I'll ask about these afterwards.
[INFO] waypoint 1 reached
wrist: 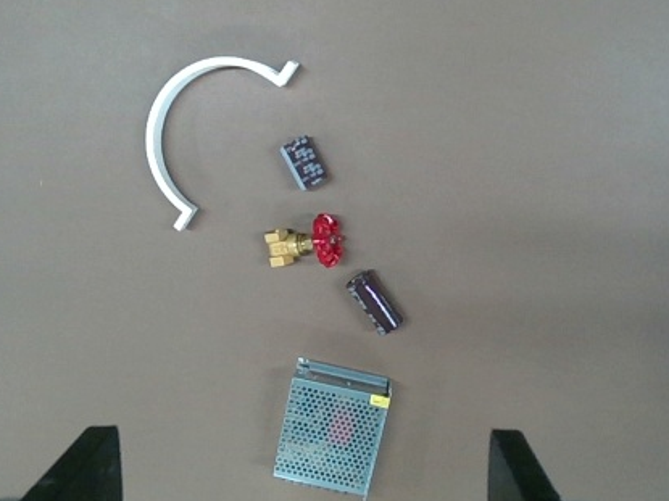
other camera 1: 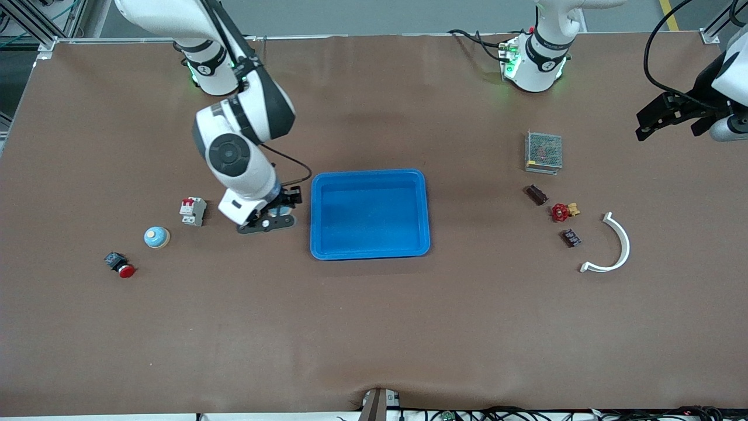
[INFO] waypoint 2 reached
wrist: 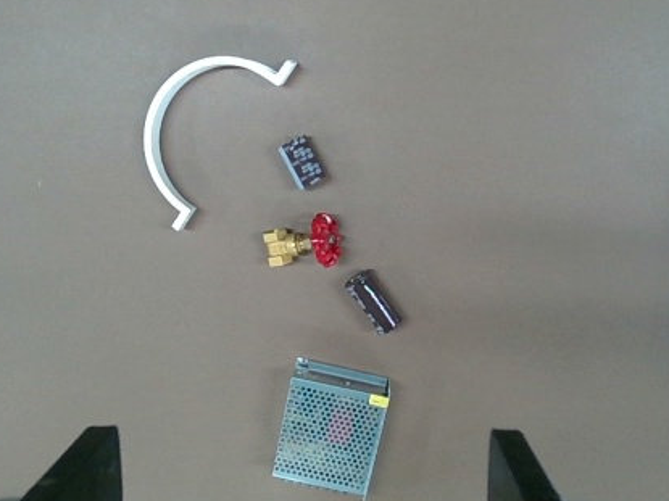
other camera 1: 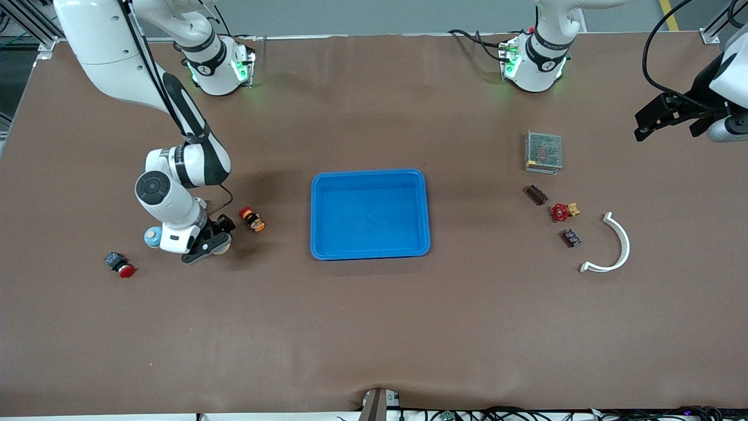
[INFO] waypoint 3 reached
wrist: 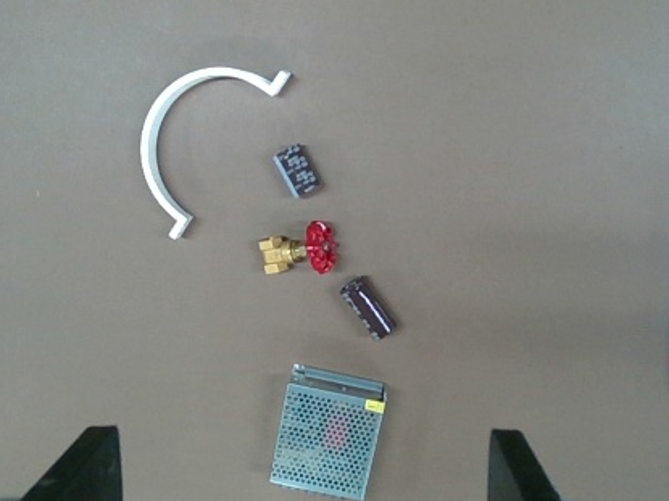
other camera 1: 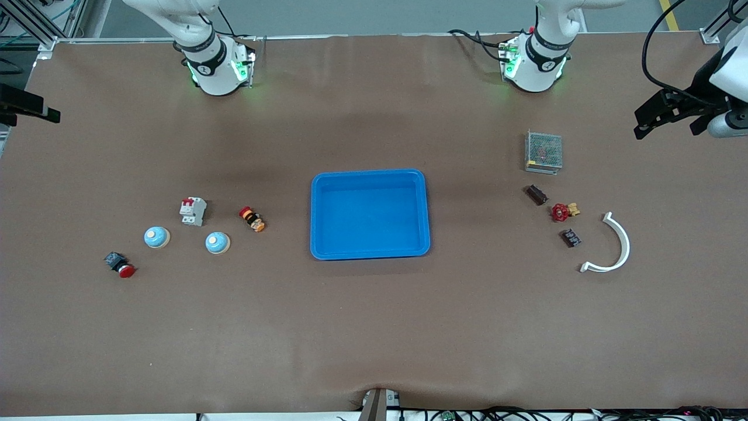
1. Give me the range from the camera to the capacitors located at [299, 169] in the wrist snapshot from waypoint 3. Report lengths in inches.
approximately 23.7in
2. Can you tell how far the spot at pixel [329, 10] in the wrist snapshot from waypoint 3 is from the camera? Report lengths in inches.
approximately 23.6in
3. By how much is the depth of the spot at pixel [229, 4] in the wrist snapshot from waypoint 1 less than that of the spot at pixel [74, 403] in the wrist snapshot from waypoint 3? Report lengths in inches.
3.6in
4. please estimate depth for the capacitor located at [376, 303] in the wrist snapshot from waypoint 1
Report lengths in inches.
approximately 24.2in
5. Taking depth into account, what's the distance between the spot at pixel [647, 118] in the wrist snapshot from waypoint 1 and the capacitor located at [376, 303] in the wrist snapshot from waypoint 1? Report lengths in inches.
approximately 12.5in
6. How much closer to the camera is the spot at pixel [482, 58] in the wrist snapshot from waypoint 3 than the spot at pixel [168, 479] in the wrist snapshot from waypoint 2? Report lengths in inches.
3.7in
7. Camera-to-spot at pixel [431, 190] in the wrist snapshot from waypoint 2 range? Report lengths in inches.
approximately 24.2in
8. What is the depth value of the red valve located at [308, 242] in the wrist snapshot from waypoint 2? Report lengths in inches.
approximately 24.3in
